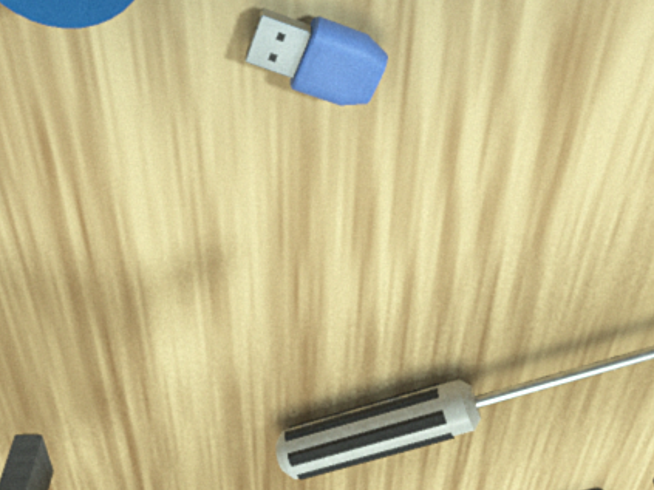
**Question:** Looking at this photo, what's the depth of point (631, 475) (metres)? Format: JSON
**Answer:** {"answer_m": 0.305}

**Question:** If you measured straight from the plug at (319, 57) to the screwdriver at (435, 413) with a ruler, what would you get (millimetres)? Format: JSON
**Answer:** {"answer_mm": 125}

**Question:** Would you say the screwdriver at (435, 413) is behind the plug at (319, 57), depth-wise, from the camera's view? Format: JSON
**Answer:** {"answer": true}

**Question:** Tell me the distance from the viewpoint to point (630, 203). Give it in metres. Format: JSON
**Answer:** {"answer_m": 0.226}

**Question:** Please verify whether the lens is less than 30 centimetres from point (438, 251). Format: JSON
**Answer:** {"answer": true}

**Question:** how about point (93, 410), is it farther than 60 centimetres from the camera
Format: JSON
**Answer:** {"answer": false}

